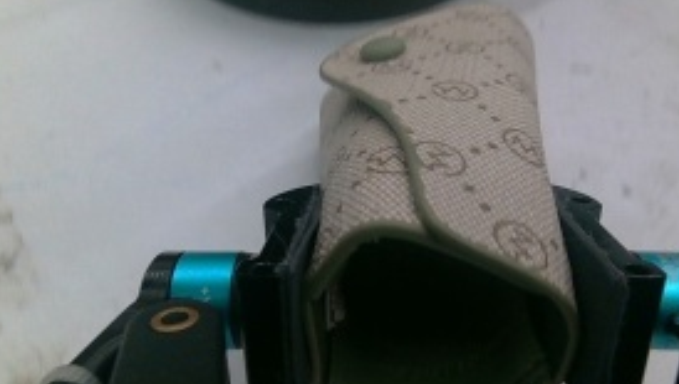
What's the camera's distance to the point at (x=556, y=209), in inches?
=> 3.6
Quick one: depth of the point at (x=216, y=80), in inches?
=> 7.7
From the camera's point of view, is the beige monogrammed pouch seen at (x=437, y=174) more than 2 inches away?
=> Yes
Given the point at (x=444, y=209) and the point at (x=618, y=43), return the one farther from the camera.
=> point at (x=618, y=43)
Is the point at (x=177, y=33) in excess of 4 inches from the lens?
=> Yes
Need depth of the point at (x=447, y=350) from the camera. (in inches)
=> 4.2
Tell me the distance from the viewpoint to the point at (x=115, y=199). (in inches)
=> 6.5
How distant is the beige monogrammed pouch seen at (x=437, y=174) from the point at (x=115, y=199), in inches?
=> 4.4
